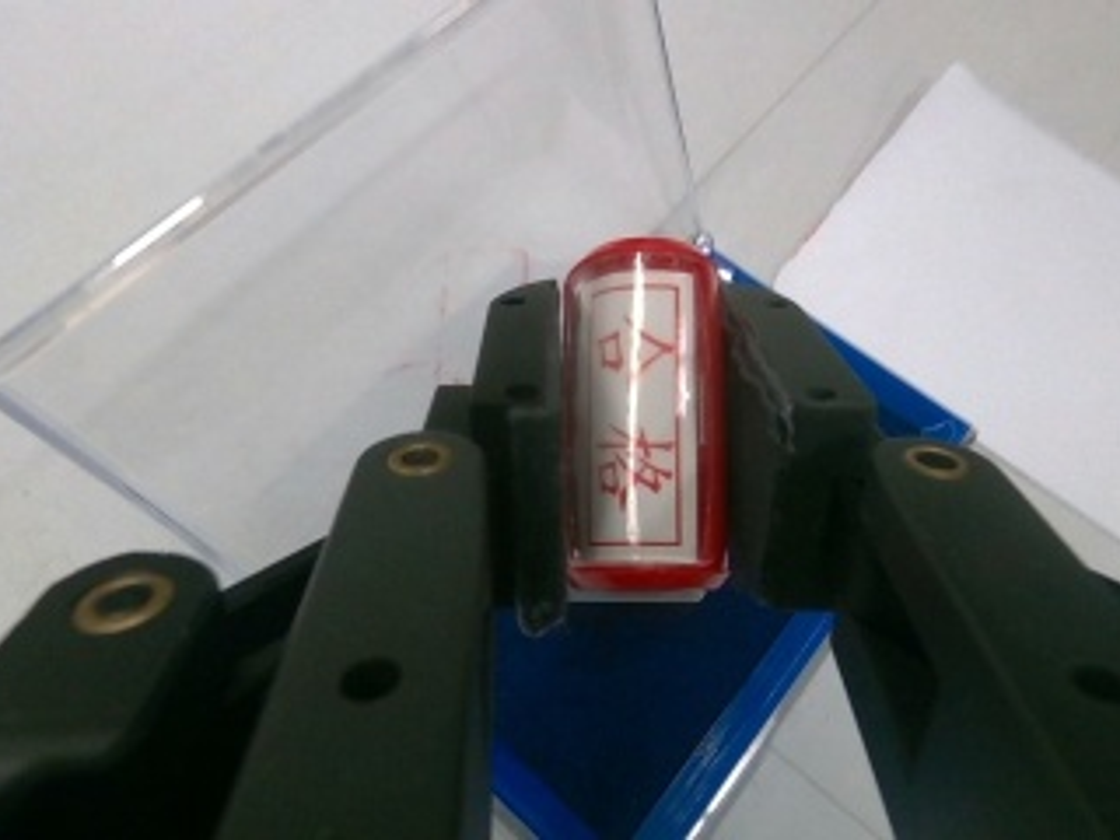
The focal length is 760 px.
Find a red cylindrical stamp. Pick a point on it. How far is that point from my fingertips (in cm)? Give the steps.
Where the fingertips would meet: pixel (618, 387), depth ~ 10.8 cm
Red cylindrical stamp: pixel (642, 334), depth ~ 10.3 cm
Ahead = object depth - fingertip depth = 10.3 - 10.8 = -0.5 cm
Right of the fingertips ~ 0.3 cm
Down from the fingertips ~ -0.7 cm
Distance = sqrt(ahead**2 + right**2 + down**2) = sqrt((-0.5)**2 + 0.3**2 + (-0.7)**2) = 0.9 cm
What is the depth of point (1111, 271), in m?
0.220
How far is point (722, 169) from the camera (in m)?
0.233
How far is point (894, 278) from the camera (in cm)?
21.7
